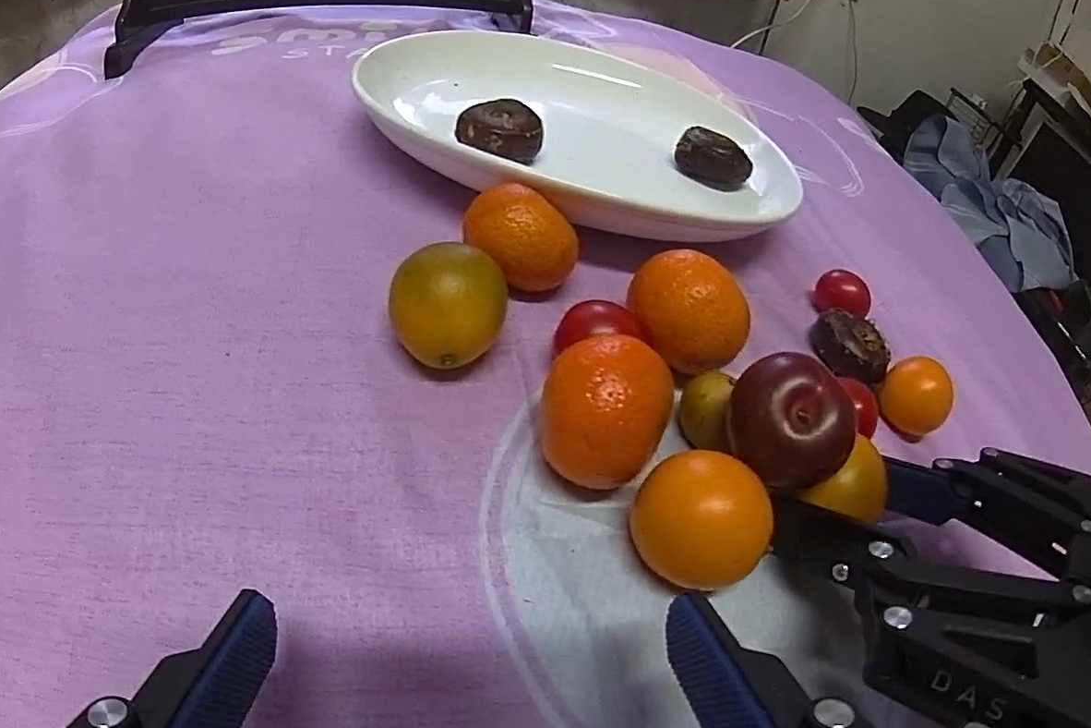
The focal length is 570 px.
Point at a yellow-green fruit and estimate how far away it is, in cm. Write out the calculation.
Pixel: (449, 293)
Endpoints: (421, 248), (476, 358)
Size in pixels = √((476 - 421)² + (358 - 248)²) = 123 px
Actual size ≈ 3.8 cm
Distance = focal length · actual size / size in pixels = 570 · 3.8 / 123 = 17.6 cm
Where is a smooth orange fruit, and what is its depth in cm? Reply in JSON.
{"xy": [608, 389], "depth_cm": 13.9}
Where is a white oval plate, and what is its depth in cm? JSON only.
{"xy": [614, 118], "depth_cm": 31.2}
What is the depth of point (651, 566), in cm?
14.6
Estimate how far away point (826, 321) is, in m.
0.21
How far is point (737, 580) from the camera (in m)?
0.14
